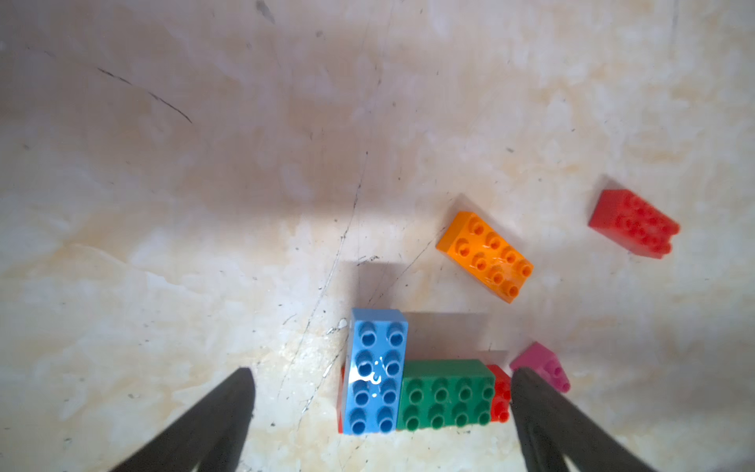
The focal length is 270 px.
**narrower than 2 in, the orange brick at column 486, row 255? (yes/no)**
yes

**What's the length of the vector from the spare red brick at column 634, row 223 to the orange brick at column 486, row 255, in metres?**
roughly 0.128 m

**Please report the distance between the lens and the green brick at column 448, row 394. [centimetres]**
16.2 cm from the camera.

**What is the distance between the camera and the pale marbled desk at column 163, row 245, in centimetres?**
It's roughly 15.3 cm from the lens.

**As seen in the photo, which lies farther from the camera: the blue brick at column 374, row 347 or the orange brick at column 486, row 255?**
My answer is the orange brick.

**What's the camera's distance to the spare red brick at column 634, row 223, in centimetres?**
It's 20.4 cm away.

